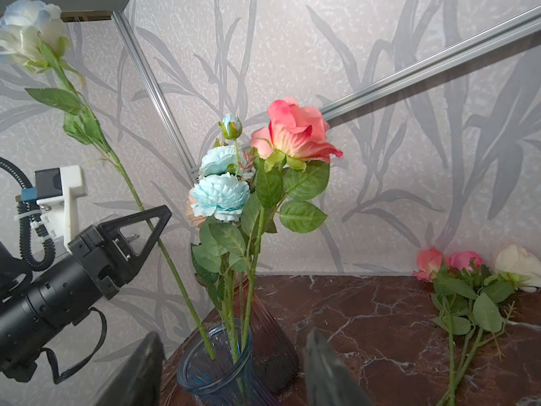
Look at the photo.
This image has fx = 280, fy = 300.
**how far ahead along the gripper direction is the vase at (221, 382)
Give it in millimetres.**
117 mm forward.

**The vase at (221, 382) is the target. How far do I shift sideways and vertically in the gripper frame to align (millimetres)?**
The gripper should go 6 mm to the left and 224 mm down.

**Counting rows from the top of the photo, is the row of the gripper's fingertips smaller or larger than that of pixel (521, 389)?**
The row number is smaller for the gripper's fingertips.

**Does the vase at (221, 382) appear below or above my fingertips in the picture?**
The vase at (221, 382) appears below the fingertips in the picture.

